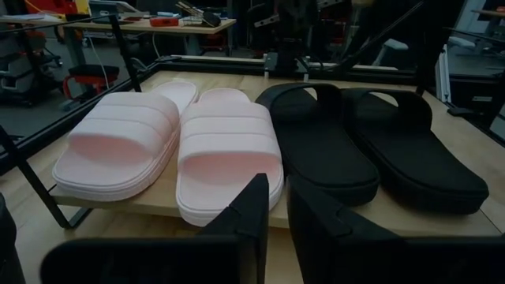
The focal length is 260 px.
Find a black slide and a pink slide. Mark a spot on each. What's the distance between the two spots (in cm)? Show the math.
Black slide: at (323, 158), depth ~ 24.7 cm
Pink slide: at (229, 148), depth ~ 22.5 cm
Difference in the image plane ~ 9.0 cm
Depth difference = 24.7 - 22.5 = 2.2 cm
Straight-line distance = sqrt(difference in the image plane**2 + depth difference**2) = sqrt(9.0**2 + 2.2**2) = 9.3 cm
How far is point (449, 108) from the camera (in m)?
0.541
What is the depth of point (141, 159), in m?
0.245
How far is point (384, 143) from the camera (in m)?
0.279
